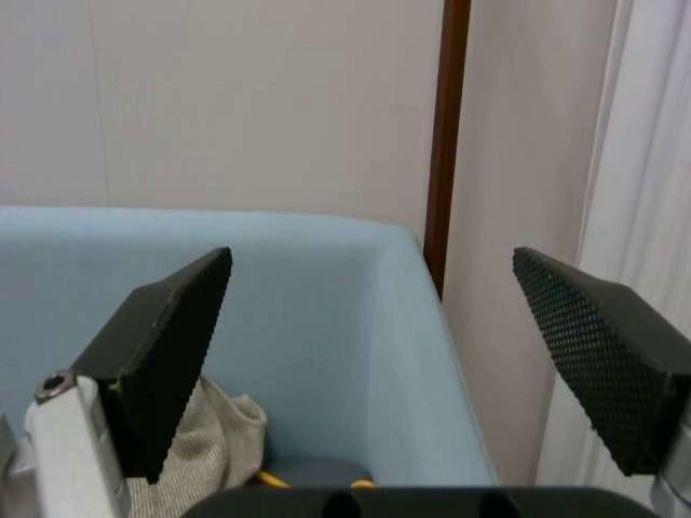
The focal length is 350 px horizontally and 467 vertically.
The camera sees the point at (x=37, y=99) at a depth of 379 mm.
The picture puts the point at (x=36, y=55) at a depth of 370 mm.
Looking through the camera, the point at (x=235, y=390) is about 325 mm away.
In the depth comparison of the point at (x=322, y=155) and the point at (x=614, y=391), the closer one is the point at (x=614, y=391).
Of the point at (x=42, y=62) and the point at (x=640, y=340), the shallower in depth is the point at (x=640, y=340).
